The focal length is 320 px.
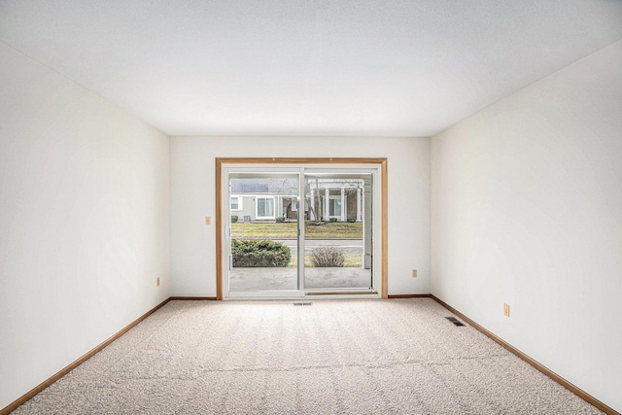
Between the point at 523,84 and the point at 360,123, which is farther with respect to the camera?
the point at 360,123

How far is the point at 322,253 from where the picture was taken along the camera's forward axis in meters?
5.72

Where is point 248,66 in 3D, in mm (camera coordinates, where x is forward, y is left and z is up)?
(2314, 447, 1005)

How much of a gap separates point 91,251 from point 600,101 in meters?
4.09

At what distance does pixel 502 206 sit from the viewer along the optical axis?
314cm

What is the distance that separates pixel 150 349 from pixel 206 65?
2.55 m

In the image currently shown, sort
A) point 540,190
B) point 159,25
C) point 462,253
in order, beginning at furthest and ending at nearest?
point 462,253 → point 540,190 → point 159,25

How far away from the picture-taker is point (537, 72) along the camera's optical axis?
247 cm

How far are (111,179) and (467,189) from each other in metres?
3.84

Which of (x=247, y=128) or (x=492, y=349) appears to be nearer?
(x=492, y=349)

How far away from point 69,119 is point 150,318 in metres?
2.40

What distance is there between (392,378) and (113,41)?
2993 millimetres

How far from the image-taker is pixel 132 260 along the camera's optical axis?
3633mm

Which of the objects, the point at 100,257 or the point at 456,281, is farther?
the point at 456,281

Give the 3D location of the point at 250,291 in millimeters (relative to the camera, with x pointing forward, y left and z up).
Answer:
(4742, 887, -1221)

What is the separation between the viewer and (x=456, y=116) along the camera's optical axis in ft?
12.0

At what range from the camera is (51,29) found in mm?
1841

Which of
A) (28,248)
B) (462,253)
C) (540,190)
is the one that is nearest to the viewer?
(28,248)

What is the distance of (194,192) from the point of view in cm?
462

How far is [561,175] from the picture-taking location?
8.02 feet

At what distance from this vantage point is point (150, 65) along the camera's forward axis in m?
2.31

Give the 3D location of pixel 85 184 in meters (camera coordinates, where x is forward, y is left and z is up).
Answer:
(2.81, 1.96, 0.20)

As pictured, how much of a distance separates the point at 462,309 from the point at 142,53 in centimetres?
407
